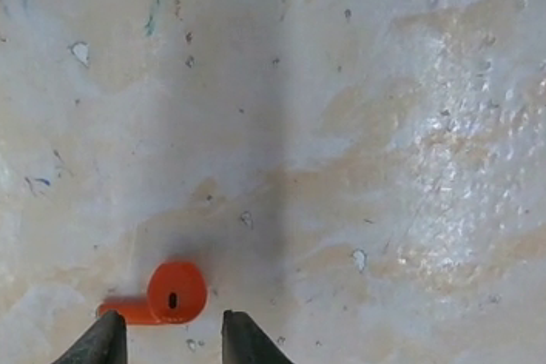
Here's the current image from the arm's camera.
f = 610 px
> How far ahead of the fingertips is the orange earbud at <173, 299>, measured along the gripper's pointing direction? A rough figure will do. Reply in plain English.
In the gripper's forward direction, the gap from the tips to the orange earbud at <173, 299> measures 0.01m.
